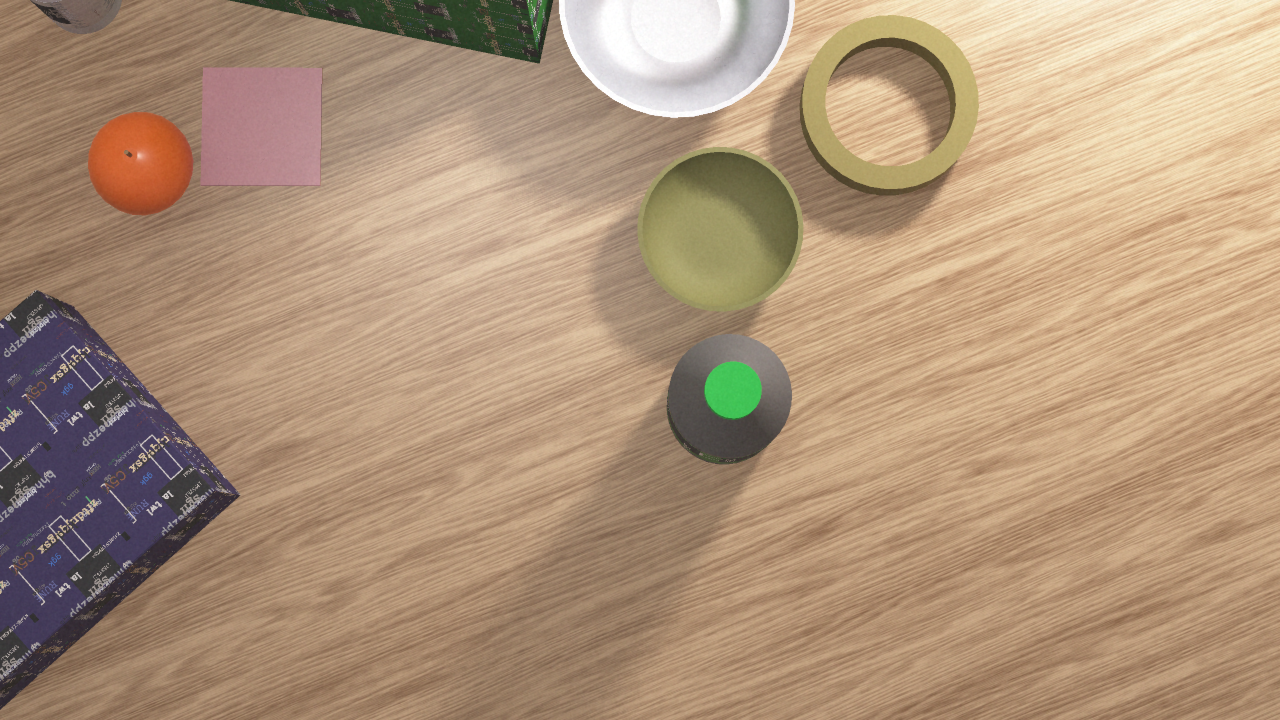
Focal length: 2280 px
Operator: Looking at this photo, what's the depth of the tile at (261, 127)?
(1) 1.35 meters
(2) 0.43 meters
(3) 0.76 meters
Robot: 1
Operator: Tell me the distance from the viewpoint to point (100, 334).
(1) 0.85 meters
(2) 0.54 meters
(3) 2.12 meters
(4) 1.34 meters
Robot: 4
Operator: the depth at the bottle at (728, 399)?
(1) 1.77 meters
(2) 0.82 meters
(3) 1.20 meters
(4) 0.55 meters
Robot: 3
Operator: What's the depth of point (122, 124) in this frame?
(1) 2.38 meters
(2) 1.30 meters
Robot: 2
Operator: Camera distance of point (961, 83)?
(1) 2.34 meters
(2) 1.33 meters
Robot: 2
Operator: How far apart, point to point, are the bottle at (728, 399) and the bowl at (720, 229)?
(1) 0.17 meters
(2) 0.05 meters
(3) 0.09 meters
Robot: 1
